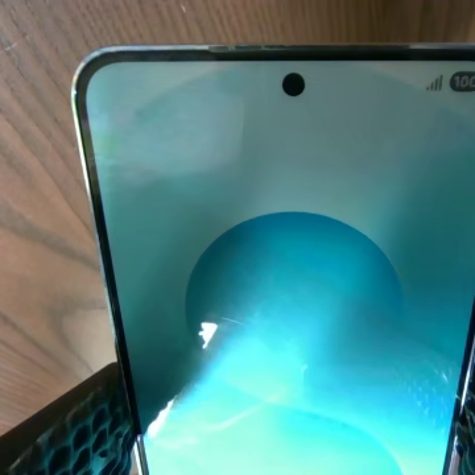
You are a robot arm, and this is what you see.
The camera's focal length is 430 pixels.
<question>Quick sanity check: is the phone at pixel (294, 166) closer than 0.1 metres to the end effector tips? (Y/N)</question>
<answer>Y</answer>
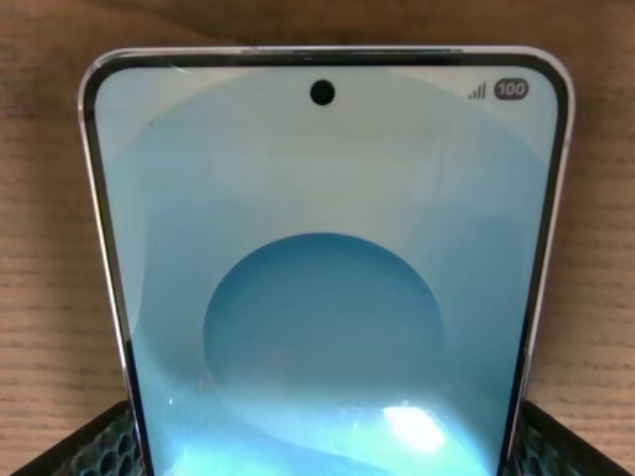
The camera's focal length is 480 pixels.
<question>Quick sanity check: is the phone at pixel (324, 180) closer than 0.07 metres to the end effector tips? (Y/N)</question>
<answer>Y</answer>
